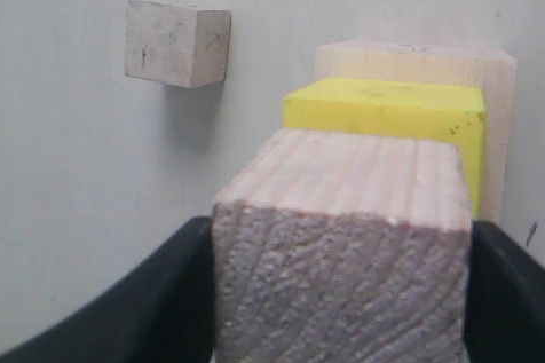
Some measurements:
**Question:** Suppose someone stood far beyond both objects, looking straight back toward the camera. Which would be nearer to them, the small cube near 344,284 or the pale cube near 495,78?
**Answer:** The pale cube

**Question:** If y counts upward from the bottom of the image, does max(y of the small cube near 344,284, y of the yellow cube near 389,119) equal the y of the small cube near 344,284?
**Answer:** No

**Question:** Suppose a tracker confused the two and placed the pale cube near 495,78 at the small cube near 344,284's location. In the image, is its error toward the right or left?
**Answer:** Left

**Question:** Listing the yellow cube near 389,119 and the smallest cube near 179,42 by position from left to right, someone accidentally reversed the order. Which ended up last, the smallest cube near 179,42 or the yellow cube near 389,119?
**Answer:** The smallest cube

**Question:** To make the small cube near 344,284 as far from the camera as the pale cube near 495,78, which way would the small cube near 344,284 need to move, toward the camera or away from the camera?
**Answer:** Away from the camera

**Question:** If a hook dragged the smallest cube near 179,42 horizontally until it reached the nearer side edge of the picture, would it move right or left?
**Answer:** Left

